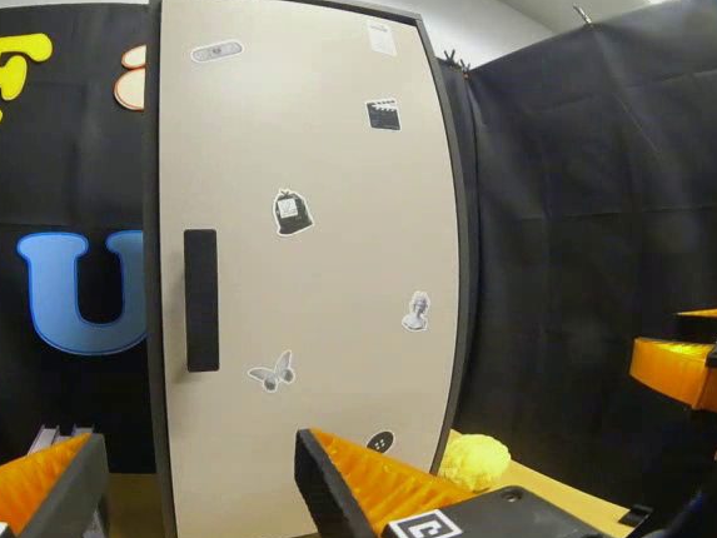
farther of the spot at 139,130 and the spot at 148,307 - The spot at 139,130.
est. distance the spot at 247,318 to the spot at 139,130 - 62.8 cm.
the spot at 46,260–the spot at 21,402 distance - 37.0 cm.
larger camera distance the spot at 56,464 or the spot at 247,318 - The spot at 247,318.
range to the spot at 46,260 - 60.7 cm.
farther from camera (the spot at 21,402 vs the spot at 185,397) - The spot at 21,402.
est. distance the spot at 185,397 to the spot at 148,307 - 11.5 cm.
